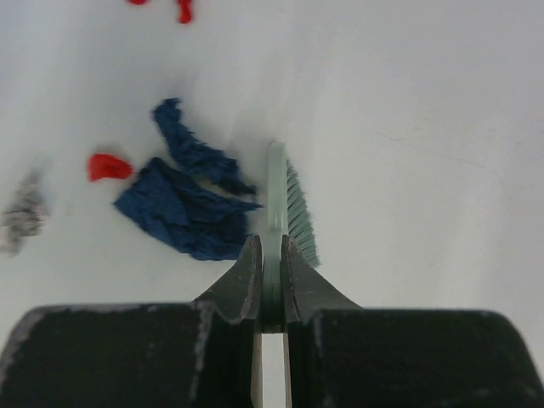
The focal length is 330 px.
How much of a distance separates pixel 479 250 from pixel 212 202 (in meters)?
0.270

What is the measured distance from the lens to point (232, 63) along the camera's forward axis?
0.291 meters

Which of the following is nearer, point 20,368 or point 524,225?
point 20,368

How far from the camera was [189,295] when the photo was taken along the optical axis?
0.284 meters

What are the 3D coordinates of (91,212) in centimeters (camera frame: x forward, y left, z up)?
(27.0, 15.1, -0.6)

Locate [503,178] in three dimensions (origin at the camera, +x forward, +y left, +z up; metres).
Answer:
(0.340, -0.235, 0.029)

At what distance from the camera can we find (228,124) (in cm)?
29.0

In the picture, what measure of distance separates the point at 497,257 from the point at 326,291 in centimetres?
33.4

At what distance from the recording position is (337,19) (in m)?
0.308

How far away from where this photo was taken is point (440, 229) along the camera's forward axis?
327mm

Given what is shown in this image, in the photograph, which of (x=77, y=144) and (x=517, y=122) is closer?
(x=77, y=144)

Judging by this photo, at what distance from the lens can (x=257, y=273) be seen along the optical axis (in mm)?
101

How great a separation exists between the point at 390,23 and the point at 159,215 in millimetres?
280

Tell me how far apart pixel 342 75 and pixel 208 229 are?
0.188 meters

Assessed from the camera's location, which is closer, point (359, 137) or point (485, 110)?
point (359, 137)

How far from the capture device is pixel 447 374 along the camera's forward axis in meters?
0.031

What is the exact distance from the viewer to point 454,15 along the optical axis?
329 millimetres

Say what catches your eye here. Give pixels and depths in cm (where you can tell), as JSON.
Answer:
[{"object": "mint-green brush", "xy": [286, 204]}, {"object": "dark blue wad", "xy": [183, 212], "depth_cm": 27.4}]
